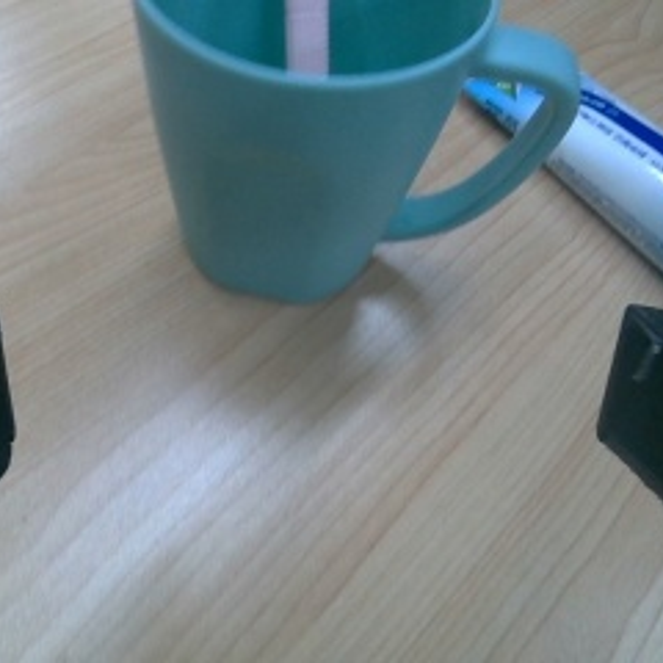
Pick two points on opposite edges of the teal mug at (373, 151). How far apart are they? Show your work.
Physical size: about 10.6 cm
Edges: (161, 151), (553, 151)
Size in pixels = 553 - 161 = 392 px
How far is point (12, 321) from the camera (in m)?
0.202
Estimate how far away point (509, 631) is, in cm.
16.8
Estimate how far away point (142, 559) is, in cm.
17.0
